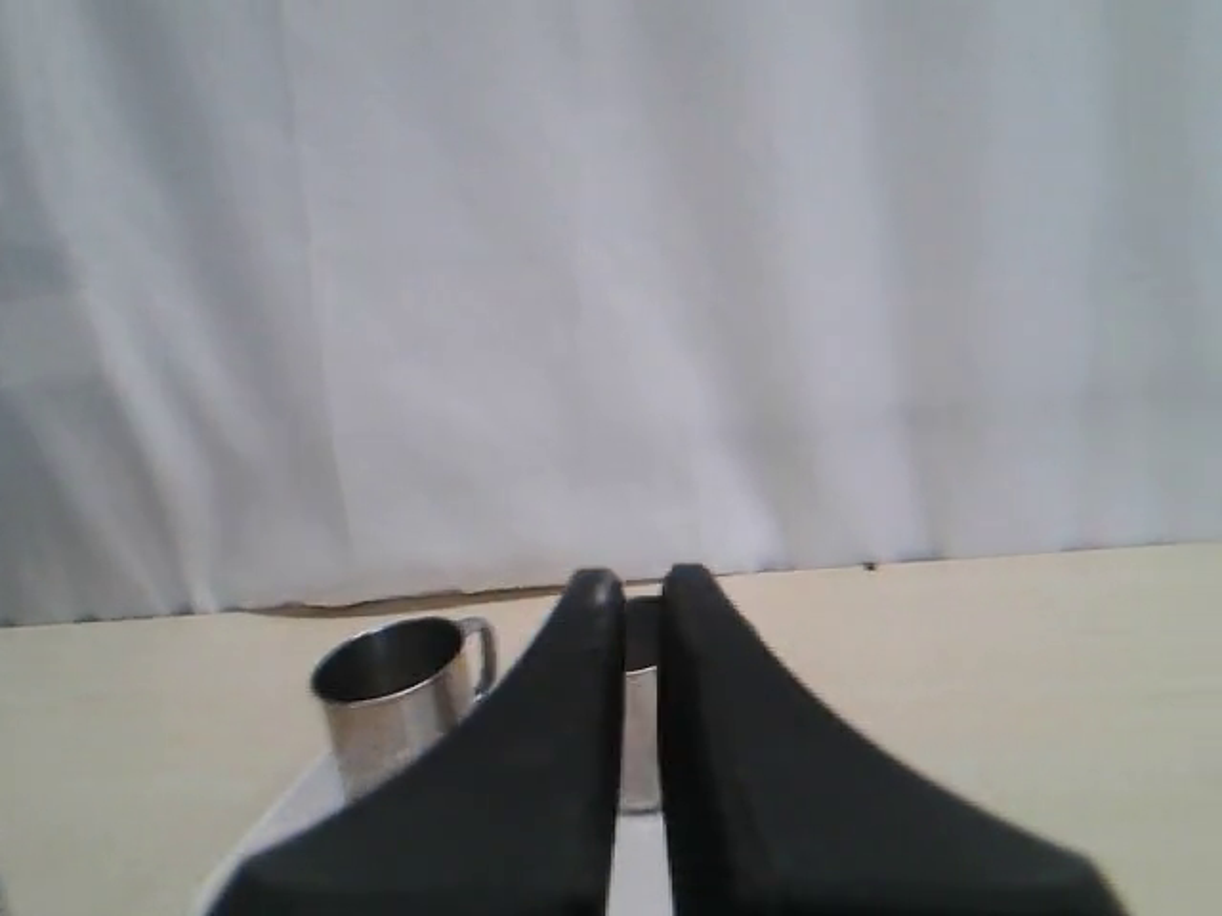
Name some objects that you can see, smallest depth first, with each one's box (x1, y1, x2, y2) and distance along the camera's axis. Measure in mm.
white tray: [193, 754, 674, 916], 436 mm
stainless steel mug: [311, 616, 496, 800], 542 mm
white curtain: [0, 0, 1222, 622], 708 mm

